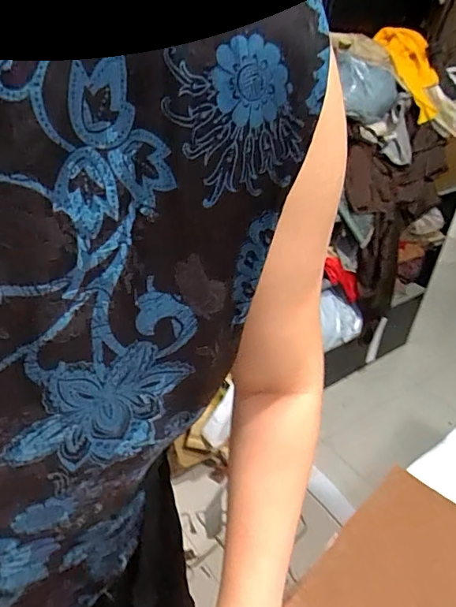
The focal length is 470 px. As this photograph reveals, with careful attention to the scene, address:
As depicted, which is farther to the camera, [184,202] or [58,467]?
[58,467]

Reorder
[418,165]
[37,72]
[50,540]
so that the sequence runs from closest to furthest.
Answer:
[37,72] → [50,540] → [418,165]

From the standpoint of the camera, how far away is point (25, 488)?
0.770 feet

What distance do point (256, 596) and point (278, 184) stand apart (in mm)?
340

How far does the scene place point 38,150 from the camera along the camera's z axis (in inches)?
6.15

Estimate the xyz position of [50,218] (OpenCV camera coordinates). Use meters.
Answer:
(-0.064, -0.031, 0.169)

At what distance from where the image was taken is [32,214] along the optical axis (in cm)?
16.5

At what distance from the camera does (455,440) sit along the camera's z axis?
31.35 inches

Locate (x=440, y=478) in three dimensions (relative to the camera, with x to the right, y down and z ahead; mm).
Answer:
(337, 278, 742)

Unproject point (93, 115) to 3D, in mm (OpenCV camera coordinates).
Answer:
(-47, -66, 163)

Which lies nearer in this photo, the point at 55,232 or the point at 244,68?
the point at 55,232

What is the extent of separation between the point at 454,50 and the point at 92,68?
1.937 m

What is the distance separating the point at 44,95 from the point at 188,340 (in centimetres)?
12.6

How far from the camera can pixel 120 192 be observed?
0.181 metres

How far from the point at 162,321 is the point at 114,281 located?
3.8 cm

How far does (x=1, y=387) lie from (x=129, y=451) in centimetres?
8.0

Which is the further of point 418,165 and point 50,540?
point 418,165

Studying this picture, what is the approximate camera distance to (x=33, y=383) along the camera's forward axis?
201 millimetres

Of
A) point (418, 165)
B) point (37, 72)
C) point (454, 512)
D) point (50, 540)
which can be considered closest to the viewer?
point (37, 72)

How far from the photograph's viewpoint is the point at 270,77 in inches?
7.78

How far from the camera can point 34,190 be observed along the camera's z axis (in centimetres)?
16.1

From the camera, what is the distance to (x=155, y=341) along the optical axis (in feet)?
0.745
